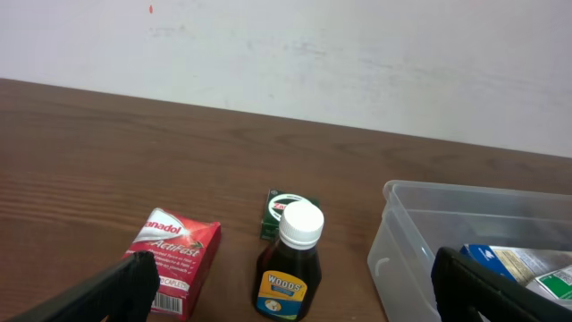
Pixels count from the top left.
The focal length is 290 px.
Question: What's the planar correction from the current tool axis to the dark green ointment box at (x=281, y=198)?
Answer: 0.3 in to the left; 4.6 in down

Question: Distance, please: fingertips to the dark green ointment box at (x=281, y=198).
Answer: approx. 9.8 in

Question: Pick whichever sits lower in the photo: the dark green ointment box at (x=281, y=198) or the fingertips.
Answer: the fingertips

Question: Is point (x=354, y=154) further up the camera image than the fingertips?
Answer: yes

